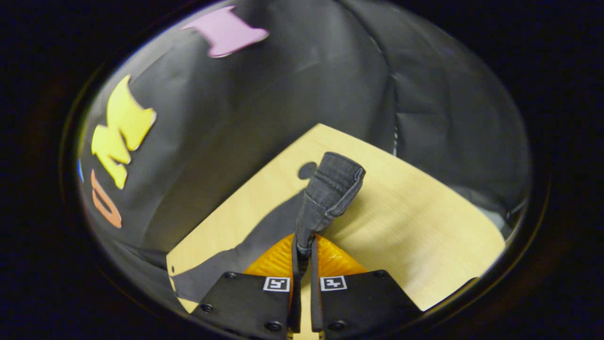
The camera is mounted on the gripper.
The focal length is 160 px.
What's farther from the viewpoint: the point at <424, 222> or point <222, 225>? Reply in plain English.
Answer: It's point <222, 225>.
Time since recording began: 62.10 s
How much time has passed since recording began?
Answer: 62.10 s have passed since recording began.
Along the viewing direction, how far away is point <183, 164> in mm? Reply in plain English.
Answer: Depth: 320 millimetres.
Okay, point <197, 89> versus point <286, 138>: which one's closer to the camera? Reply in plain English.
Answer: Point <197, 89> is closest.
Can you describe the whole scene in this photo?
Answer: A fisheye view shows a gripper with two jaws holding a piece of dark fabric above a pale wooden-looking board. The board rests on a wrinkled black surface, and there are colourful letter-shaped pieces toward the upper left. The corners of the picture are black.
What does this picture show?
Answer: It shows a gripper pinching a dark piece of fabric over a light board on a black surface, with colourful letter shapes nearby.
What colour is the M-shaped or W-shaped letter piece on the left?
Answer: It is yellow.
